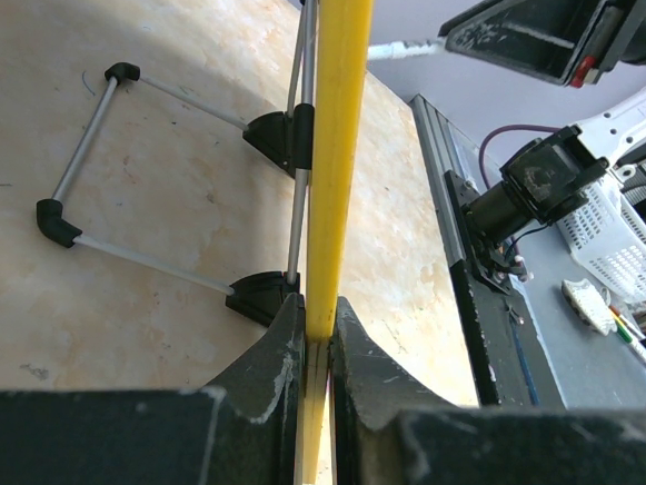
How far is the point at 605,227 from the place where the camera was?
86.9 centimetres

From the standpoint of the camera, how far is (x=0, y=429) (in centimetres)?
3.2

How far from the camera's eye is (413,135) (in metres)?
0.68

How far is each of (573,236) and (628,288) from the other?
6.67 inches

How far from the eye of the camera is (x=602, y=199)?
2.984ft

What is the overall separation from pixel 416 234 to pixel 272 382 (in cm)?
42.4

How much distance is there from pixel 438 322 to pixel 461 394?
0.217 ft

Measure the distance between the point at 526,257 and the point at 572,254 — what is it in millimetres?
265

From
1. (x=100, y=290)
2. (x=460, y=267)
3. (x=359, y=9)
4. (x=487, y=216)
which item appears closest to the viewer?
(x=359, y=9)

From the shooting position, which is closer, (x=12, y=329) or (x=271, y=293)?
(x=12, y=329)

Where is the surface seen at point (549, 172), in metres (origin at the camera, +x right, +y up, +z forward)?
(0.243, 0.074, 0.515)

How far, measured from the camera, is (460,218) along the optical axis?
574 millimetres

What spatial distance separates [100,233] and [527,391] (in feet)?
1.32

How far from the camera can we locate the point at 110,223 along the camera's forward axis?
0.25 meters

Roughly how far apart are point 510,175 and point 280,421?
0.53 meters

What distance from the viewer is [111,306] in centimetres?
22.1

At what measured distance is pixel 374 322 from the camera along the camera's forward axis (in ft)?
1.17

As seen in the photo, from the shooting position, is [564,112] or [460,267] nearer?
[460,267]

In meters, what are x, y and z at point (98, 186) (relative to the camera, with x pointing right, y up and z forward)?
(-0.120, 0.030, 0.254)

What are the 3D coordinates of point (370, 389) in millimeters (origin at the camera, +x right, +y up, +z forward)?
(9, -27, 87)

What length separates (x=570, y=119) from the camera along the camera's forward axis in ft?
2.79

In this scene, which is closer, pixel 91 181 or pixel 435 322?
pixel 91 181

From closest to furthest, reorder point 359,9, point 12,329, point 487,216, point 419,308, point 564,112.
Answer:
point 359,9 < point 12,329 < point 419,308 < point 487,216 < point 564,112
